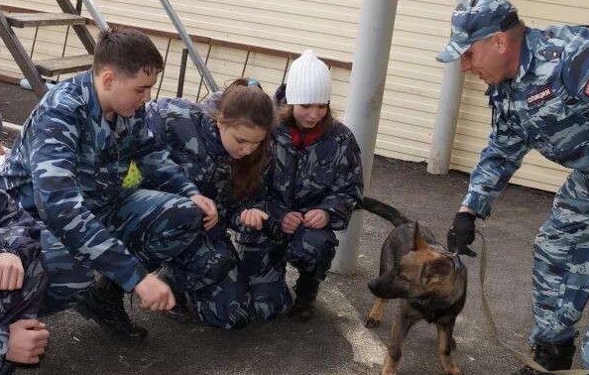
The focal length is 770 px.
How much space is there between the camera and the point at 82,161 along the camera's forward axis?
334 cm

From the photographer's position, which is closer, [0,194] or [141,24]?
[0,194]

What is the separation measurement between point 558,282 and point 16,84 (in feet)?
24.6

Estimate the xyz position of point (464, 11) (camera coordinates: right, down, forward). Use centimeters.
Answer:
(67, -69, 299)

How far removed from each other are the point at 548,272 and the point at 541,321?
25 cm

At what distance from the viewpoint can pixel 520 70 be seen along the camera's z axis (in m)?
3.03

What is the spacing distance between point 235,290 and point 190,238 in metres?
0.38

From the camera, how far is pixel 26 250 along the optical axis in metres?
2.93

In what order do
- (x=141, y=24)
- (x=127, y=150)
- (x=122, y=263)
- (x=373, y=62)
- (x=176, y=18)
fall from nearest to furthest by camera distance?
(x=122, y=263) → (x=127, y=150) → (x=373, y=62) → (x=176, y=18) → (x=141, y=24)

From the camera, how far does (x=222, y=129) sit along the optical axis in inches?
146

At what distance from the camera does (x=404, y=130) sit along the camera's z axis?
7.74 m

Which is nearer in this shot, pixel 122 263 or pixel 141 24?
pixel 122 263

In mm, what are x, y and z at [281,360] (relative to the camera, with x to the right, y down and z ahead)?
(-65, 835, 3678)

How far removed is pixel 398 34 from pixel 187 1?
2351 millimetres

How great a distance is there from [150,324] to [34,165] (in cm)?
119

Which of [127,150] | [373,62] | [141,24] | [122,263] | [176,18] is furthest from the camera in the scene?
[141,24]

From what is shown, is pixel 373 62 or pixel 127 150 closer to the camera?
pixel 127 150

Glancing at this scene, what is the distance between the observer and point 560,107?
2945 millimetres

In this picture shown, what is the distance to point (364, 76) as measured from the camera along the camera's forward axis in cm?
457

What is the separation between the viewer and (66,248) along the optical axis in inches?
124

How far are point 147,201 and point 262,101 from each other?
720mm

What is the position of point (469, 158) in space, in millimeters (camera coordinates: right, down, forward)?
(1732, -290, 7528)

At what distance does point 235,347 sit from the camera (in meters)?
3.75
